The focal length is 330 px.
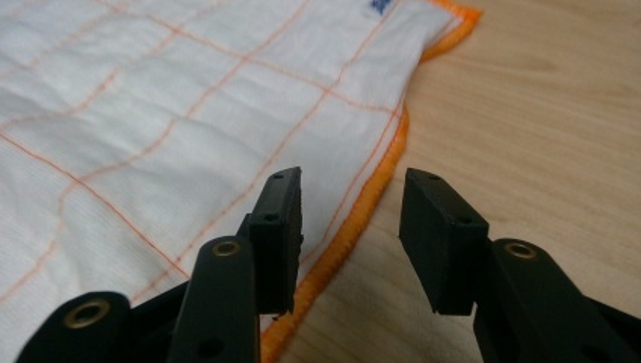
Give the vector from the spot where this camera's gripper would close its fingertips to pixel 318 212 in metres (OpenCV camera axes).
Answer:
(-0.009, 0.005, 0.010)

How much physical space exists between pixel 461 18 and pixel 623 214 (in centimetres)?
11.8

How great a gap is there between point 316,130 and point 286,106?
0.018 m

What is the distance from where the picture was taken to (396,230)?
121mm

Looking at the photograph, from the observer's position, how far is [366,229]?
0.121 m

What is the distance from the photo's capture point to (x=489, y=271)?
66 millimetres

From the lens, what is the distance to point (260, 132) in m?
0.135

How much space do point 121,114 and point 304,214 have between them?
0.318 feet

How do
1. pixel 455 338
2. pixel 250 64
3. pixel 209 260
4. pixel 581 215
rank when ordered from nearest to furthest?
pixel 209 260 < pixel 455 338 < pixel 581 215 < pixel 250 64

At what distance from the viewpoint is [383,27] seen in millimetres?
161

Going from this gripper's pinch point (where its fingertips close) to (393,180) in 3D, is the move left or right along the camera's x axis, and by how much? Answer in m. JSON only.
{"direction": "right", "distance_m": 0.021}

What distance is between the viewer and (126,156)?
133 mm

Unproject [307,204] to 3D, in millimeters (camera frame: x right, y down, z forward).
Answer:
(-5, 9, 124)

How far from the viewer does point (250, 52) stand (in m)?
0.163

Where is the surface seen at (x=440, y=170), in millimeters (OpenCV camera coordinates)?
(49, -4, 133)

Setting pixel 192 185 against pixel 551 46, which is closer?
pixel 192 185

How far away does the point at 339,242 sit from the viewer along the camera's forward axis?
118 millimetres

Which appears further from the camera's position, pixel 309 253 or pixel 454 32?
pixel 454 32

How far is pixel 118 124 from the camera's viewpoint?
0.144 m

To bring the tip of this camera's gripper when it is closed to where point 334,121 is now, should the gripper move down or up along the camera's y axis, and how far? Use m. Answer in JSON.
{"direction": "up", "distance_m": 0.031}

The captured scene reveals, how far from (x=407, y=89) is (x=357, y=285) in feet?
0.310

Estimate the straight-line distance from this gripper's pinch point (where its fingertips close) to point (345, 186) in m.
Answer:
0.016

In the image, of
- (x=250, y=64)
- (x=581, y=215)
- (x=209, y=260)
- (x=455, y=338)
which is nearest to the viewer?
(x=209, y=260)

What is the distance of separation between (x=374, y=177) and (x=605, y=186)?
0.092 meters

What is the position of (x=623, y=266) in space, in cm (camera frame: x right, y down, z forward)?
(10.5, 3.0, 11.3)
